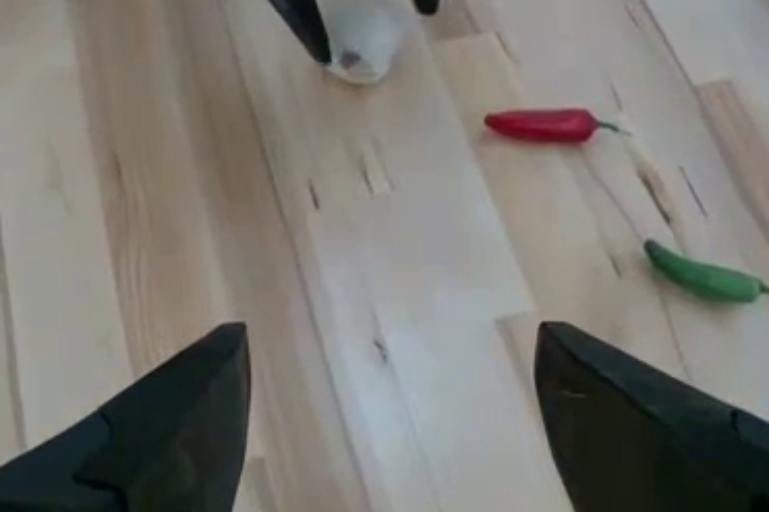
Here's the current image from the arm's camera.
Query: If a tag for the gripper must sit beside it facing the dark green pepper at pixel <718, 285>, should it go on the gripper's left or right side?
Result: Right
Query: Imagine wiping the image blank with a sideways stroke beginning at the left border. Does the red chili pepper at pixel <542, 125> vanish ahead of the centre point?
Result: No
Query: Which direction, right or left from the camera's perspective, does the red chili pepper at pixel <542, 125> travel if someone pushes it directly away from the dark green pepper at pixel <718, 285>?
Result: Left
Query: Suppose the gripper picks items starting from the bottom of the frame and working up. Which of the whitish garlic bulb at pixel <367, 17> or the red chili pepper at pixel <542, 125> does it pick second?
Result: The whitish garlic bulb
